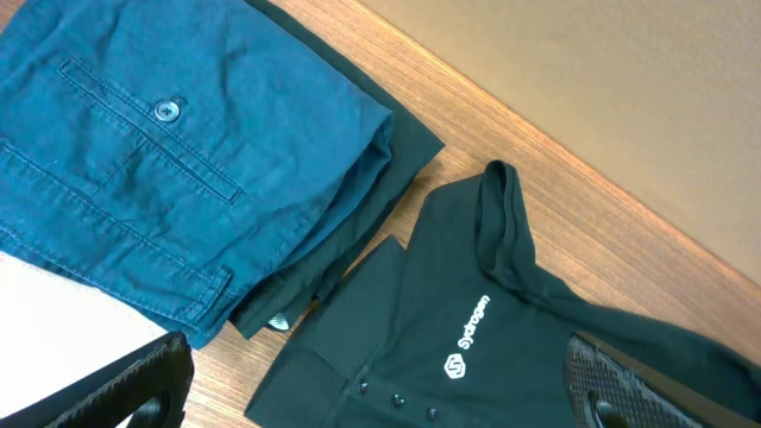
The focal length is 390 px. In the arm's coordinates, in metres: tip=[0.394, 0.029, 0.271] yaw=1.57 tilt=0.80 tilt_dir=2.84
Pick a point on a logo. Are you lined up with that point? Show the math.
Logo: pixel (456, 363)
Spot straight below the gripper: (289, 337)
Gap right in the picture ≈ 0.167 m
Gap up in the picture ≈ -0.024 m
Picture right, in the arm's axes = (cos(yaw), sin(yaw)) = (cos(1.57), sin(1.57)) = (0.001, 1.000)
Picture up, in the arm's axes = (-sin(yaw), cos(yaw)) = (-1.000, 0.001)
Move = gap right · picture right + gap up · picture up = 0.167 · (0.001, 1.000) + (-0.024) · (-1.000, 0.001) = (0.024, 0.167) m
Target = tip + move = (0.394, 0.029) + (0.024, 0.167) = (0.418, 0.196) m
Length of the move = √(0.024² + 0.167²) = 0.169 m
Lined up (within 0.02 m)? 0.169 ≥ 0.02, so no
